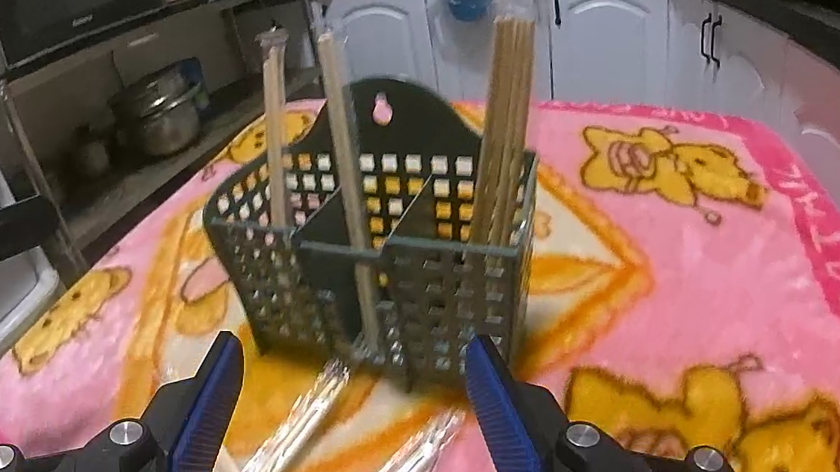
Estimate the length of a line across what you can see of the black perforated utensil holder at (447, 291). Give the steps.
Real size ≈ 16.6 cm
Edge pixels: (344, 359), (404, 81)
Size in the image = sqrt((404 - 344)^2 + (359 - 81)^2) = 284 px
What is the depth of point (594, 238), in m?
0.338
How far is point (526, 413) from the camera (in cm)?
8.5
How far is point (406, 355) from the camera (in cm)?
24.8
